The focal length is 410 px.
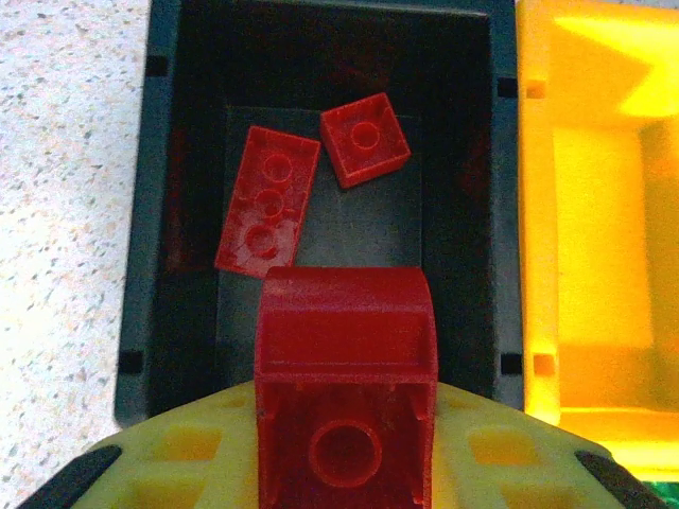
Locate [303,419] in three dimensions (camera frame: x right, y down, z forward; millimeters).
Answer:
(-7, 31, 76)

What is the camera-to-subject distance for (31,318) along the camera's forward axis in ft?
0.618

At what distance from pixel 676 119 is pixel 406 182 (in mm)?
134

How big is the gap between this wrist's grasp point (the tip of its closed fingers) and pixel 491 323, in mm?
59

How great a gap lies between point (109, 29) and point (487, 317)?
223 mm

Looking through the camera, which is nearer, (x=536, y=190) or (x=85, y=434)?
(x=536, y=190)

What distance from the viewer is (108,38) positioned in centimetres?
20.5

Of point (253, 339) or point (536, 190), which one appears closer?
point (536, 190)

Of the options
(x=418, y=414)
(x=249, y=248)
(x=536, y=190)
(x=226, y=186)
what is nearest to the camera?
(x=418, y=414)

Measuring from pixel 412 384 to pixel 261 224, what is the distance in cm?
12.0

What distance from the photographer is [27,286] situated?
0.622 feet

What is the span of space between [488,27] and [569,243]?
4.79 inches

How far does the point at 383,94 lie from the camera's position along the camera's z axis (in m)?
0.183

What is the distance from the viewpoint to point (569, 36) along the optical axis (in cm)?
14.5

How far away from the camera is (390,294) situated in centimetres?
7.6

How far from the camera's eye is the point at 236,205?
178mm

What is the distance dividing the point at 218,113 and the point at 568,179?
0.584ft

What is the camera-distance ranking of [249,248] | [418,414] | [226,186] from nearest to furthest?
[418,414], [249,248], [226,186]

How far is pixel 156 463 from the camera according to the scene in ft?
0.198

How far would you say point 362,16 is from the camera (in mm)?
140

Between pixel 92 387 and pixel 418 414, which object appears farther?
pixel 92 387

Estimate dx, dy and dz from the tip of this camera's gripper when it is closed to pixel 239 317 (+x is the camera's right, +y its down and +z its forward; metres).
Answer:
(-0.048, -0.005, 0.100)

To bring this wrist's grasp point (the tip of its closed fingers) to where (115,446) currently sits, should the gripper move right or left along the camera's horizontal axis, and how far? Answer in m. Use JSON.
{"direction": "left", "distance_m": 0.036}

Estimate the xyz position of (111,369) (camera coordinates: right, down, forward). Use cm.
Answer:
(-10.5, 5.3, 18.9)

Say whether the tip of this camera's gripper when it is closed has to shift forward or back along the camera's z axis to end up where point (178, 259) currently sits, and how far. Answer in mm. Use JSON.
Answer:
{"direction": "forward", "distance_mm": 45}

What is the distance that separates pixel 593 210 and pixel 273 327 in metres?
0.204

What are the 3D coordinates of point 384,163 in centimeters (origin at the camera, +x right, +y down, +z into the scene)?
(2.0, -4.0, 18.2)
